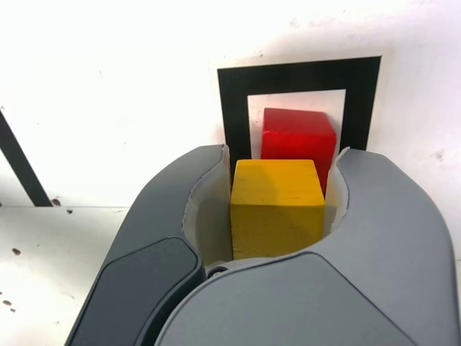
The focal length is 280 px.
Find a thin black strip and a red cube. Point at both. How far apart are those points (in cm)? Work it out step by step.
Thin black strip: at (18, 159), depth ≈ 23.6 cm
Red cube: at (298, 139), depth ≈ 15.3 cm
Difference across the image ≈ 21.6 cm
Depth difference = 23.6 − 15.3 = 8.3 cm
Straight-line distance = √(difference across the image² + depth difference²) = √(21.6² + 8.3²) = 23.1 cm
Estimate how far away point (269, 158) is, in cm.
16.0
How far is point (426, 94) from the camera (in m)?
0.17
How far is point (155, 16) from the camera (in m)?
0.17
